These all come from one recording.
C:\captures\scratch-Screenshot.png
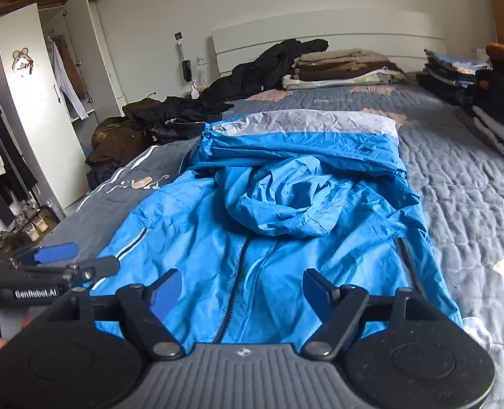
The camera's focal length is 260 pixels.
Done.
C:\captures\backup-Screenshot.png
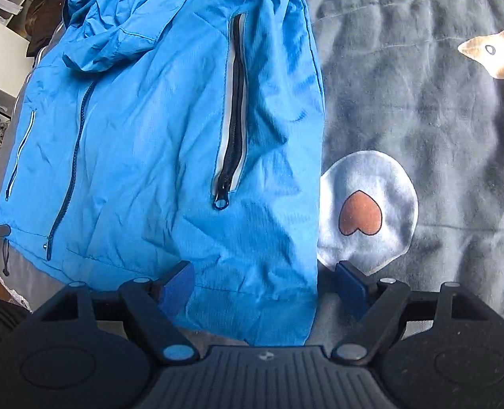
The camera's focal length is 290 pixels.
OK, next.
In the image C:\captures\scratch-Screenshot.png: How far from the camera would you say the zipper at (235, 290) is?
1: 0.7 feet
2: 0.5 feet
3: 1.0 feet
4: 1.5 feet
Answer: 3
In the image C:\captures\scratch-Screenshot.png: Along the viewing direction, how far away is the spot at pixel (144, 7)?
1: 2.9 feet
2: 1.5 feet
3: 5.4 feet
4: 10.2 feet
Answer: 3
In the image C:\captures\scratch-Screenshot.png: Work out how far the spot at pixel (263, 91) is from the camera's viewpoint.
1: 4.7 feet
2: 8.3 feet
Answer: 1
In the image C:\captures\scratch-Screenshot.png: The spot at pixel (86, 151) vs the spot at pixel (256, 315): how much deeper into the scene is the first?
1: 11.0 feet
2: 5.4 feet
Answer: 2
